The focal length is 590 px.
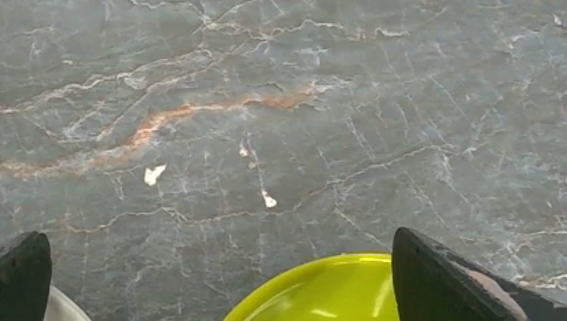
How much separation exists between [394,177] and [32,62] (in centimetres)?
16.6

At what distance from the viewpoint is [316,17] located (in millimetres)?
289

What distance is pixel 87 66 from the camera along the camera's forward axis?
0.849 feet

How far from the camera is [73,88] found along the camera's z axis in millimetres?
252

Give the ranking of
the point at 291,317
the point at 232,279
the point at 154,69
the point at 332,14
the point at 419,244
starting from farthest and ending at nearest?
1. the point at 332,14
2. the point at 154,69
3. the point at 232,279
4. the point at 291,317
5. the point at 419,244

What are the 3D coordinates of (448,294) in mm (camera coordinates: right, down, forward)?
(31, 25, 115)

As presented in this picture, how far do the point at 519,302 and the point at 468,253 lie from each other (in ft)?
0.460

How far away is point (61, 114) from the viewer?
0.245 meters

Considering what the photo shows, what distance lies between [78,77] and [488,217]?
7.17 inches

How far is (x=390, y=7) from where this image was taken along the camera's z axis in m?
0.298

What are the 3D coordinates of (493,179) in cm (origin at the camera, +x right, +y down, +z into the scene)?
(8.6, 0.8, 25.6)

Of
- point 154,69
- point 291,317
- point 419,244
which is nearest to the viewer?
point 419,244

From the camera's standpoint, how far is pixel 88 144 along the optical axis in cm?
23.9

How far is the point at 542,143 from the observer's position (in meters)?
0.268

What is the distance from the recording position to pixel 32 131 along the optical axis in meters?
0.239

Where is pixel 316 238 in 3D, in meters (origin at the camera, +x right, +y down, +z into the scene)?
(0.012, 0.030, 0.232)

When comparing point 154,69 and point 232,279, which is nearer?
point 232,279

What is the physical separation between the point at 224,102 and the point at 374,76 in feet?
0.230

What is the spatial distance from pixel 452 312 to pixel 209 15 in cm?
20.6

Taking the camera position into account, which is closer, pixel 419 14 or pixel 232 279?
pixel 232 279

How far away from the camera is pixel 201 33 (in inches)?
10.87

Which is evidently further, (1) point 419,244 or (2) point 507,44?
(2) point 507,44
